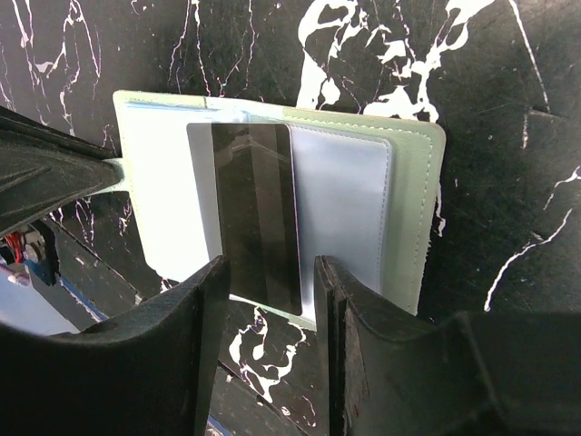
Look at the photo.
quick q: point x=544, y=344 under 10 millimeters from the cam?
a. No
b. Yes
a
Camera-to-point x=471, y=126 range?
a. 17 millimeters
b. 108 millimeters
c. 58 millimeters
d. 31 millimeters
b
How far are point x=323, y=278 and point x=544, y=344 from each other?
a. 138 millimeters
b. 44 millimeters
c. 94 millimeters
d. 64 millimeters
c
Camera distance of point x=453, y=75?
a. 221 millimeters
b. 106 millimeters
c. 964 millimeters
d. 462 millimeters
b
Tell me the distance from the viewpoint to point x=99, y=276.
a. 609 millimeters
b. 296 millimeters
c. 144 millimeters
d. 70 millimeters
b
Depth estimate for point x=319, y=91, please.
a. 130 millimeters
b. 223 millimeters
a
